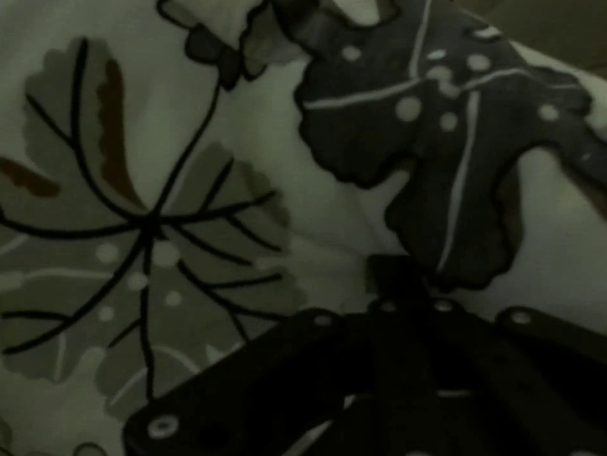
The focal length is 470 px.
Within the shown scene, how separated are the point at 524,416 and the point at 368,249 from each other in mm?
86

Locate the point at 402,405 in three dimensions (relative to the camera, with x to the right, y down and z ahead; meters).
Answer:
(0.018, 0.031, 0.083)

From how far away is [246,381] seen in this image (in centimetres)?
9.7

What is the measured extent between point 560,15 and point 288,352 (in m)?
0.340

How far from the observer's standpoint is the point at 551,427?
75 mm

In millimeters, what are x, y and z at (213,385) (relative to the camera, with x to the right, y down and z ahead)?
(-18, 32, 97)

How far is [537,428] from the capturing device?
2.98 inches

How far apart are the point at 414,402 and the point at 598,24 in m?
0.326

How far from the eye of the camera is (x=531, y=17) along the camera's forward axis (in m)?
0.348

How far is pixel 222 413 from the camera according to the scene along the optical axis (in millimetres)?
89

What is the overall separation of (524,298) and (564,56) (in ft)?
0.832

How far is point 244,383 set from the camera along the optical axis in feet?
0.317

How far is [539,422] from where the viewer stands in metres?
0.077

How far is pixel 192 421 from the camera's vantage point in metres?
0.087

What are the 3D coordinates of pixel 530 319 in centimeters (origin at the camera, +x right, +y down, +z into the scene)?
(5.7, 2.3, 11.8)

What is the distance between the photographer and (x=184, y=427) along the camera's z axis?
8.5cm
